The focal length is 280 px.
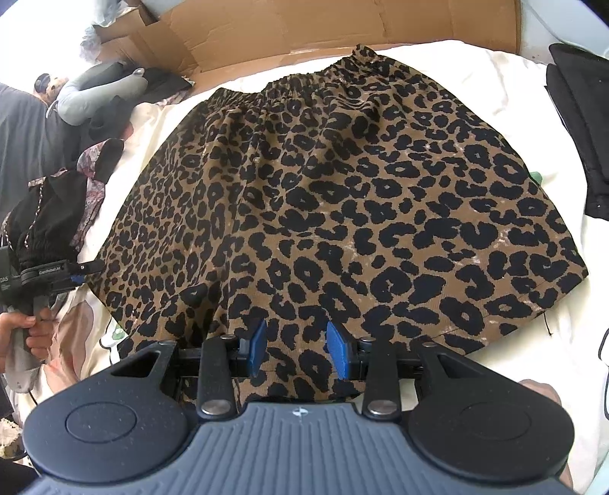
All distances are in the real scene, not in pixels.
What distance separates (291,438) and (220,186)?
0.904 ft

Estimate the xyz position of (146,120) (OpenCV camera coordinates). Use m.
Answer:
(-0.349, -0.307, 0.517)

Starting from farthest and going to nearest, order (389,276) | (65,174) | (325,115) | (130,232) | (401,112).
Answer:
(65,174)
(130,232)
(325,115)
(401,112)
(389,276)

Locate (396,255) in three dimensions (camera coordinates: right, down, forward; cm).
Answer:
(7.4, -0.1, 21.2)

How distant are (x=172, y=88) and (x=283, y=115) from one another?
47.4cm

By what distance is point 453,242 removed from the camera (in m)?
0.196

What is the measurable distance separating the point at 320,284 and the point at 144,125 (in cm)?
56.7

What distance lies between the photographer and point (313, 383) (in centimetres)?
18.3

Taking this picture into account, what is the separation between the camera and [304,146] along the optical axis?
0.293 m

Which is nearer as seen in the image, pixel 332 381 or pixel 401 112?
pixel 332 381

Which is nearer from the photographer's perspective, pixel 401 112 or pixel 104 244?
pixel 401 112

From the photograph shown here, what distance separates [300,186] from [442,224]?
131 millimetres

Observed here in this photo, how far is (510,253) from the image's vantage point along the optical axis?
16.8 centimetres

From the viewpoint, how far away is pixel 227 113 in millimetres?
347

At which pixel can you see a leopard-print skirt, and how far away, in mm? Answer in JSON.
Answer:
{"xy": [342, 190], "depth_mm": 258}

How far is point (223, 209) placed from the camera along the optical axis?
273mm

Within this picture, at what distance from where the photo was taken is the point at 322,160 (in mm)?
259

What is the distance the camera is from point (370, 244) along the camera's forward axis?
0.740 feet
